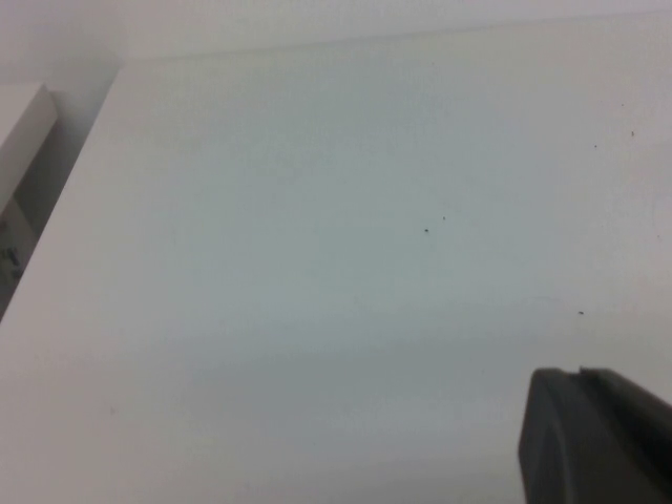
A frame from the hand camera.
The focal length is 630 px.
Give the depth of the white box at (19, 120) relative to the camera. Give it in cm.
50.7 centimeters
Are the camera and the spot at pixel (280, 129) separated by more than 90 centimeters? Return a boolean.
false
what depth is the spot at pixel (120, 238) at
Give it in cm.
37.1 centimeters
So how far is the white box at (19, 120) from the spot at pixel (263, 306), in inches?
12.2 inches
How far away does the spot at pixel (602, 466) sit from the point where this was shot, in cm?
8.0 centimeters
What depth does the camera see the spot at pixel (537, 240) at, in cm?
34.6 centimeters
